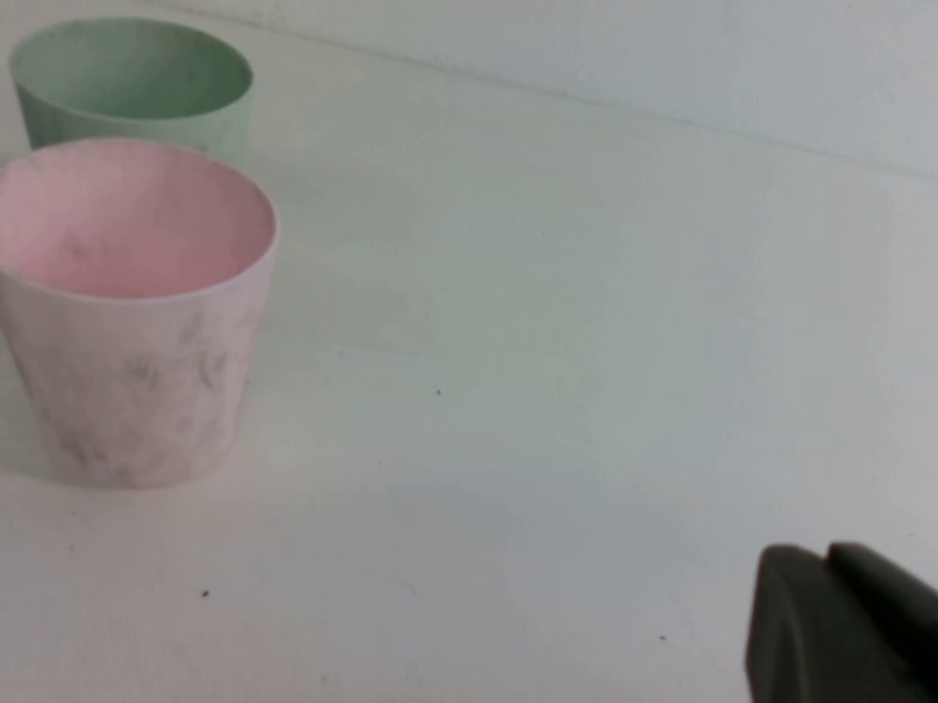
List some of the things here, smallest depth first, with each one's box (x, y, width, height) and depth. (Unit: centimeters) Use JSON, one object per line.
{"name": "pink plastic cup", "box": [0, 139, 278, 349], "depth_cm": 28.9}
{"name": "green plastic cup", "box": [10, 18, 244, 147], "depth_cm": 33.7}

